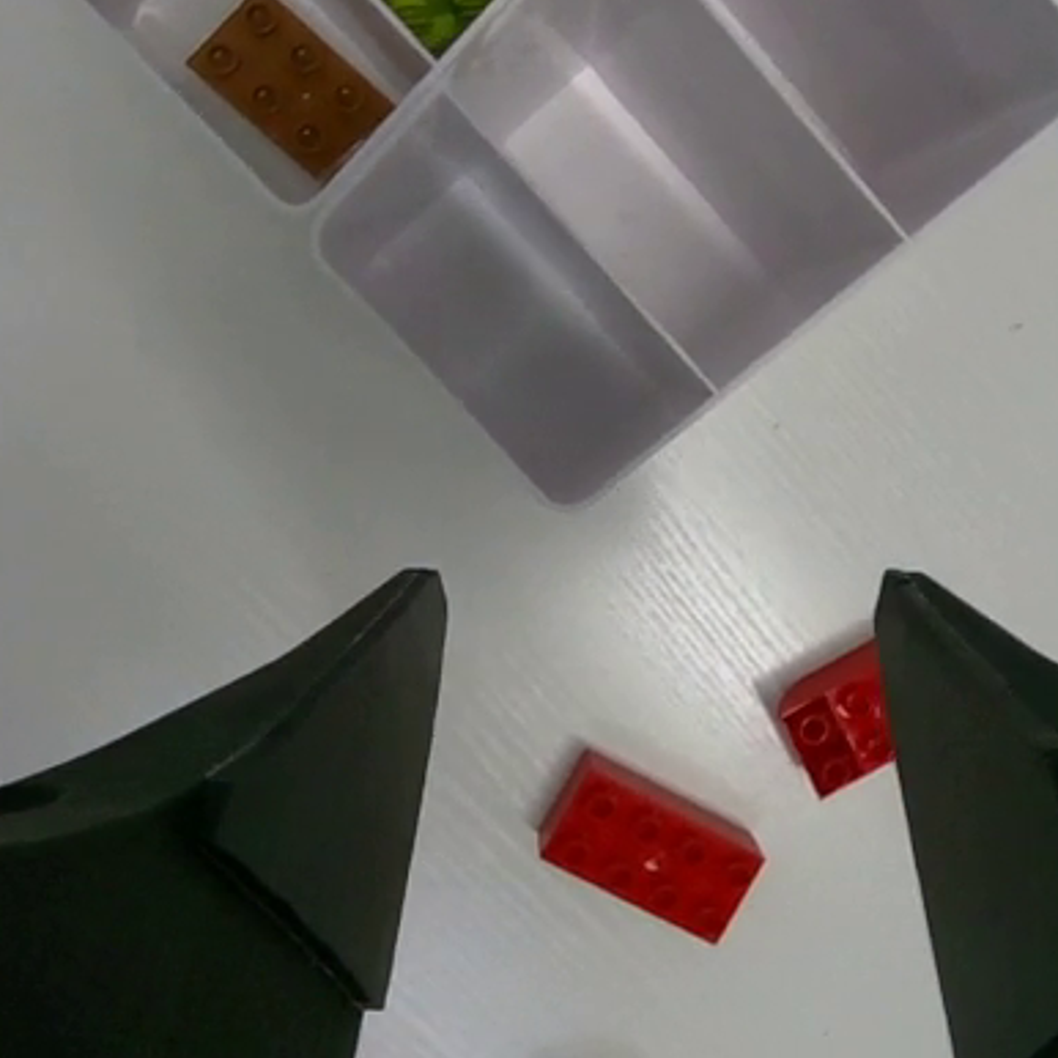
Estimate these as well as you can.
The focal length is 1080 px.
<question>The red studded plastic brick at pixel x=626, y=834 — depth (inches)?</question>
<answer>~12.9 in</answer>
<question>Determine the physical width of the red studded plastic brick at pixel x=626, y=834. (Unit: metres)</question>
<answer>~0.034 m</answer>
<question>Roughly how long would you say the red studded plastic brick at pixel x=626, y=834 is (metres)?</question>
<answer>~0.066 m</answer>
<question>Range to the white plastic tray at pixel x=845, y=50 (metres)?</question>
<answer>~0.294 m</answer>
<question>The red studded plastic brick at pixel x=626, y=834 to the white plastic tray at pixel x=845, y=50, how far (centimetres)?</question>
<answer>~23.7 cm</answer>
